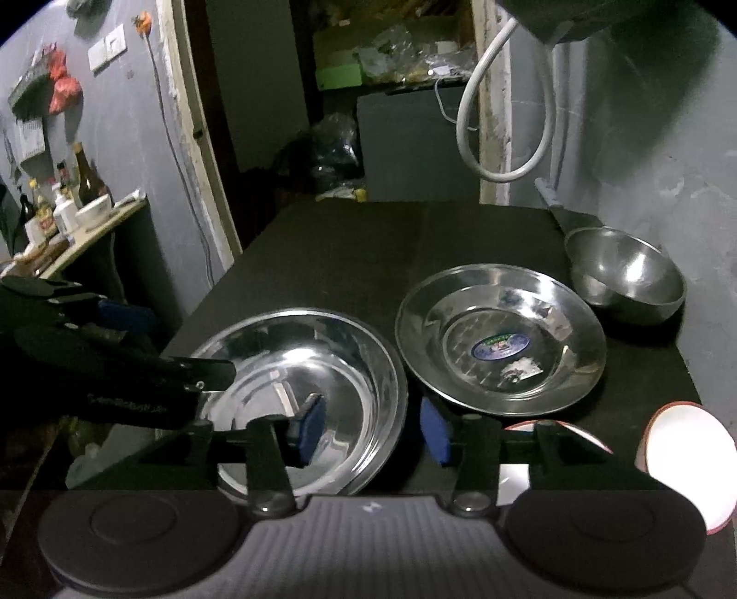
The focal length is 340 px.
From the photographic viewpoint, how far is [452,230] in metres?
0.405

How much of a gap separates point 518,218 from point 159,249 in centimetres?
104.9

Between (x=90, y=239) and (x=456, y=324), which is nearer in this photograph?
(x=456, y=324)

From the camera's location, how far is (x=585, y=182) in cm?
43.9

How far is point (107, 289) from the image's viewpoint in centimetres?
91.5

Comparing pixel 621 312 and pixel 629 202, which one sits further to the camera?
pixel 629 202

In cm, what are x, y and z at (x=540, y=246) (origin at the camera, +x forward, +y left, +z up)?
(36.1, -19.6, 8.4)

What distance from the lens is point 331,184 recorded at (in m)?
1.614

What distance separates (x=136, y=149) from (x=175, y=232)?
0.976ft

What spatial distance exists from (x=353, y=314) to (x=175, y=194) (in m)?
0.822

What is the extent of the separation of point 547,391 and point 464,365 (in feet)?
0.215

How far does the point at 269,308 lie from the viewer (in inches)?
12.71

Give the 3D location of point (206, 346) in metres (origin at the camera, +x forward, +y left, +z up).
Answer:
(0.226, 0.120, -0.021)

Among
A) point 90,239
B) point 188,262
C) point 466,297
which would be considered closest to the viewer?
point 466,297

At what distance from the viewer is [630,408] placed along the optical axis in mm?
188

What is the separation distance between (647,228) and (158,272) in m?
1.289

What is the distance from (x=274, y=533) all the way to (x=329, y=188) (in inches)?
68.14

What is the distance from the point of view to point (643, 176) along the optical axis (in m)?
0.267

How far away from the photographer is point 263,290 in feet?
1.145

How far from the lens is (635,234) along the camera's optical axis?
30.5 cm

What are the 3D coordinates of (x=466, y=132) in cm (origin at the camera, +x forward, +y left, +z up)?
(50.0, -15.9, 31.3)

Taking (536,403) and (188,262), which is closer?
(536,403)

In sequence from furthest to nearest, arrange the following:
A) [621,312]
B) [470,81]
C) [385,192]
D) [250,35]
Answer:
[250,35], [385,192], [470,81], [621,312]
